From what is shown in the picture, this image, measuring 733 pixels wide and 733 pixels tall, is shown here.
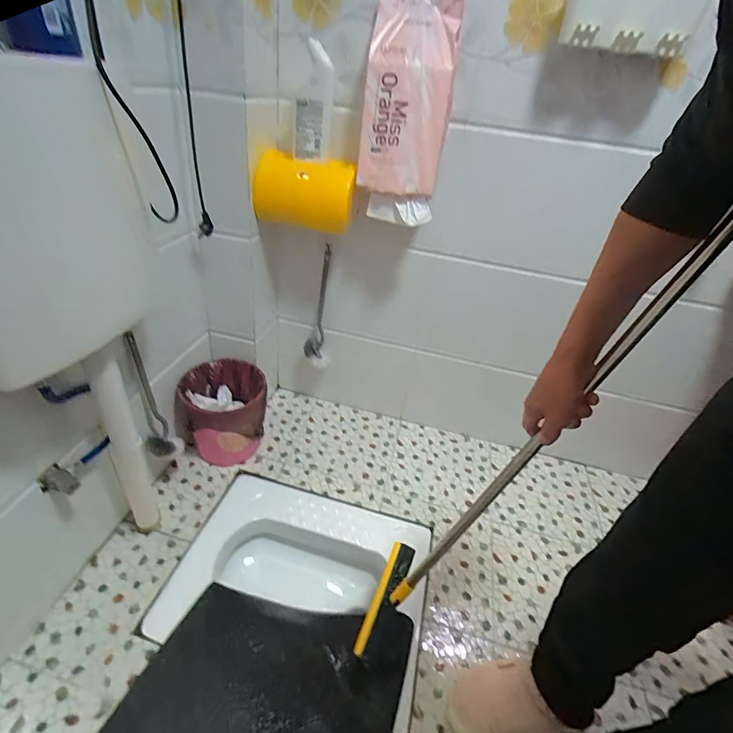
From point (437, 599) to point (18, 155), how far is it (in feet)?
3.80

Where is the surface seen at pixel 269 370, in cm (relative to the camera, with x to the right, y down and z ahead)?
(-32.3, 1.2, 134.1)

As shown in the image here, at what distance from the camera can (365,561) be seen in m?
1.06

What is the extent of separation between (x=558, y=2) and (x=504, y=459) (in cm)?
114.7

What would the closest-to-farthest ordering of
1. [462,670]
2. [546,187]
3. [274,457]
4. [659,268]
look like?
[659,268] → [462,670] → [546,187] → [274,457]

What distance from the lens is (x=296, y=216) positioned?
987 mm

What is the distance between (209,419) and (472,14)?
1065mm

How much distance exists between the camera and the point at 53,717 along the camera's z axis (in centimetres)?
69.0

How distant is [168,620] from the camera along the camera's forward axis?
2.755ft

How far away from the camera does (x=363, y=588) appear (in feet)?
3.43

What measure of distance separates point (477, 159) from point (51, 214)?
0.91 meters

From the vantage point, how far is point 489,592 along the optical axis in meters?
0.96

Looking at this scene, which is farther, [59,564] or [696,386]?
[696,386]

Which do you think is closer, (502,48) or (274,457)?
(502,48)

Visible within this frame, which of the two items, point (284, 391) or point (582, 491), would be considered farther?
point (284, 391)

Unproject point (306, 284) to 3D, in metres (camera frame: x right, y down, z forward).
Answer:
(-0.181, -0.246, 1.198)

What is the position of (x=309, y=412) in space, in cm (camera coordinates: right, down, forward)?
(-19.3, 15.2, 135.4)

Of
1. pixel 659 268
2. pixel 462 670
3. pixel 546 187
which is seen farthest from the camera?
pixel 546 187

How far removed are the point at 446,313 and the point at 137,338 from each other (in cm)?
85.3

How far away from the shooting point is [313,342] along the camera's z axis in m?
1.28

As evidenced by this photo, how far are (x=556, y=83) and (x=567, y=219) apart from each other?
0.34 metres

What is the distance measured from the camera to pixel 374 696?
31.05 inches

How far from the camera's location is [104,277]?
36.22 inches
